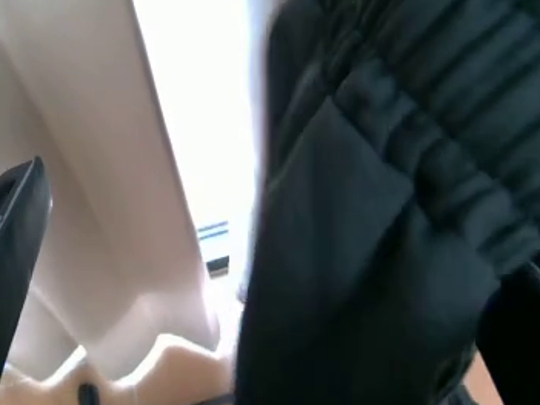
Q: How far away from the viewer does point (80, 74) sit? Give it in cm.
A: That's 47.9 cm.
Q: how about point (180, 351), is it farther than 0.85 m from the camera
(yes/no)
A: Yes.
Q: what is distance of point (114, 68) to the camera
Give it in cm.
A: Estimated at 47.3 cm.
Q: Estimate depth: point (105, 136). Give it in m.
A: Maybe 0.553 m.
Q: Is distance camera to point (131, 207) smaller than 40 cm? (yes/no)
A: No.
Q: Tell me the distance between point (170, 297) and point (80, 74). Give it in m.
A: Roughly 0.584 m.
